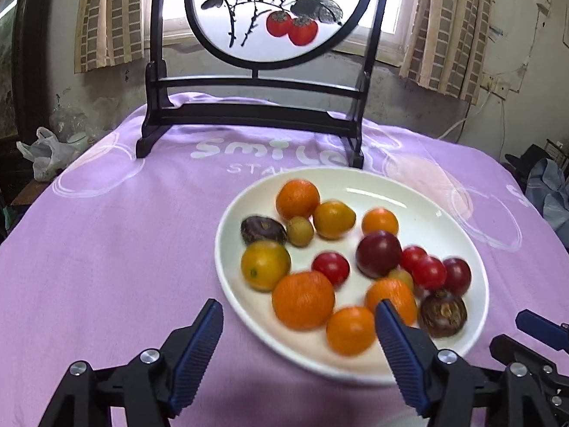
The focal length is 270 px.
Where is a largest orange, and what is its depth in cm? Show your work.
Position in the image: (302, 298)
Edges: (272, 307), (335, 295)
Span in pixels = sqrt((335 - 272)**2 + (307 - 295)**2) = 64 px
True span ~ 4.3 cm
Distance from the camera = focal length * true span / span in pixels = 270 * 4.3 / 64 = 18.1 cm
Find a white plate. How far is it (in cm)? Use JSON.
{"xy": [427, 226], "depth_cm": 28.6}
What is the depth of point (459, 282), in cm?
19.7
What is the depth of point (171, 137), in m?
0.41
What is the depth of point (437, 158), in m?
0.45
